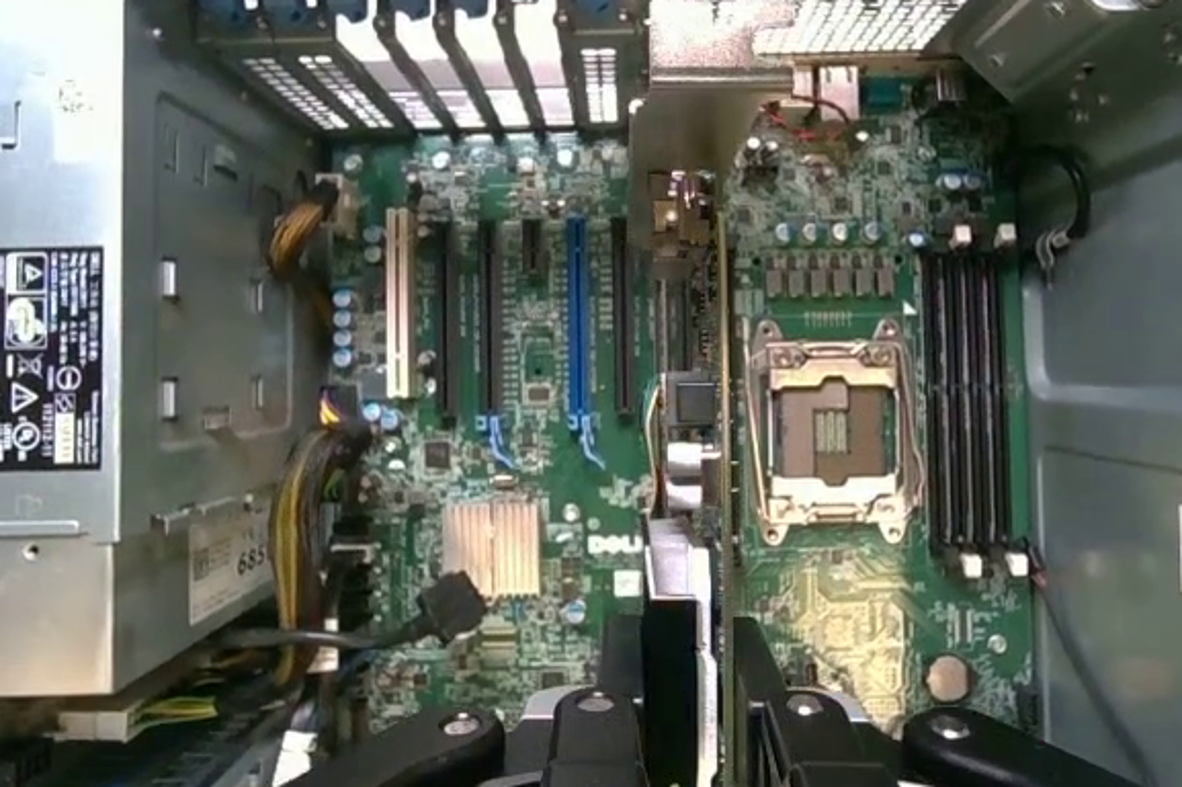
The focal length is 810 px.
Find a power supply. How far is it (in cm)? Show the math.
Location: (46, 351)
Opposite edges: (142, 15), (142, 675)
Span in the image = 675 - 15 = 660 px
True span ≈ 20.0 cm
Distance = focal length · true span / span in the image = 810 · 20.0 / 660 = 24.5 cm
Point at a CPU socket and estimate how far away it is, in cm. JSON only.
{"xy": [826, 433], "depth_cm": 37.1}
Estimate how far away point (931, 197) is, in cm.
37.8
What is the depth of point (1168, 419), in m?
0.272
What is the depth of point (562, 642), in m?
0.371
